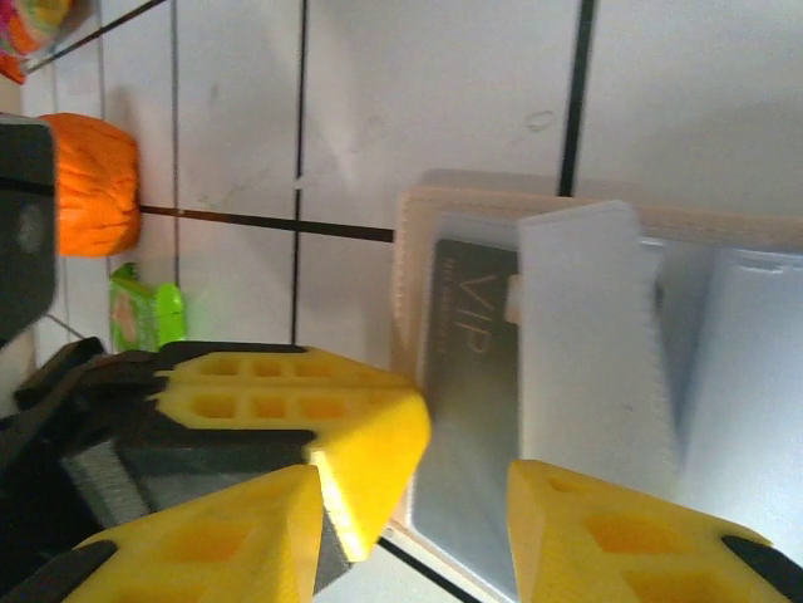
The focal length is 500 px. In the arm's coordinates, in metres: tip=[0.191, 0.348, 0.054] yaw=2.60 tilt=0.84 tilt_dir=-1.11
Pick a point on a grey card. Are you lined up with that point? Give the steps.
Grey card: at (472, 377)
Going straight down, the gripper lands at: (506, 445)
Error right in the picture ≈ -0.009 m
Error up in the picture ≈ 0.015 m
Picture right, in the arm's axes = (cos(yaw), sin(yaw)) = (cos(2.60), sin(2.60)) = (-0.857, 0.516)
Picture up, in the arm's axes = (-sin(yaw), cos(yaw)) = (-0.516, -0.857)
Move = error right × picture right + error up × picture up = -0.009 × (-0.857, 0.516) + 0.015 × (-0.516, -0.857) = (0.000, -0.017) m
Goal = tip + move = (0.191, 0.348) + (0.000, -0.017) = (0.191, 0.331) m
Length of the move = √(0.000² + (-0.017)²) = 0.017 m
Lined up (within 0.02 m)? 0.017 < 0.02, so yes
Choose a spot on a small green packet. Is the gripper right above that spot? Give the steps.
Small green packet: at (146, 314)
Going straight down, the gripper lands at: (506, 445)
Error right in the picture ≈ -0.197 m
Error up in the picture ≈ 0.026 m
Picture right, in the arm's axes = (cos(yaw), sin(yaw)) = (cos(2.60), sin(2.60)) = (-0.857, 0.516)
Picture up, in the arm's axes = (-sin(yaw), cos(yaw)) = (-0.516, -0.857)
Move = error right × picture right + error up × picture up = -0.197 × (-0.857, 0.516) + 0.026 × (-0.516, -0.857) = (0.155, -0.124) m
Goal = tip + move = (0.191, 0.348) + (0.155, -0.124) = (0.346, 0.224) m
Length of the move = √(0.155² + (-0.124)²) = 0.198 m
Lined up (within 0.02 m)? 0.198 ≥ 0.02, so no
